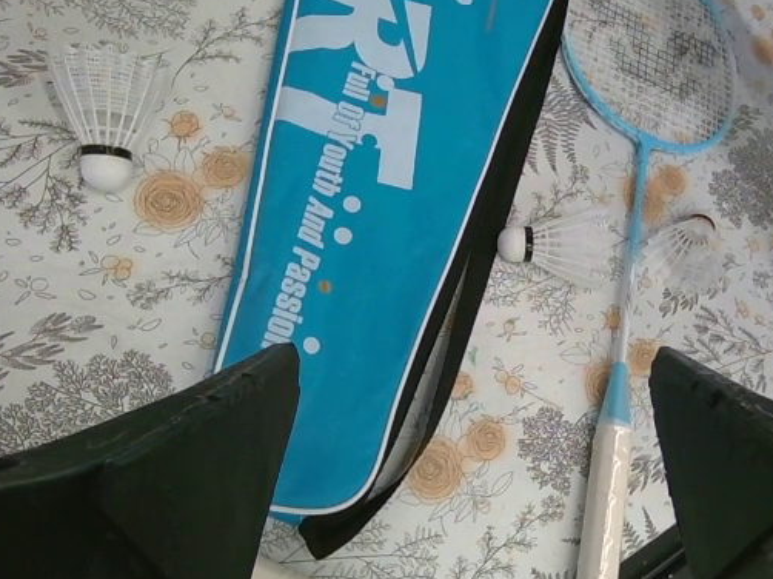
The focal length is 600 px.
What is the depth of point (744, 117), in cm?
60.3
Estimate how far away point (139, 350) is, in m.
0.343
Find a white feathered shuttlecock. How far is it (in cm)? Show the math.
Position in the image: (108, 87)
Edge pixels: (103, 45), (103, 191)
Size in the image = 191 - 45 = 146 px
True size ≈ 8.3 cm
Depth = focal length × true size / size in the image = 600 × 8.3 / 146 = 34.1 cm
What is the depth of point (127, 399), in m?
0.333
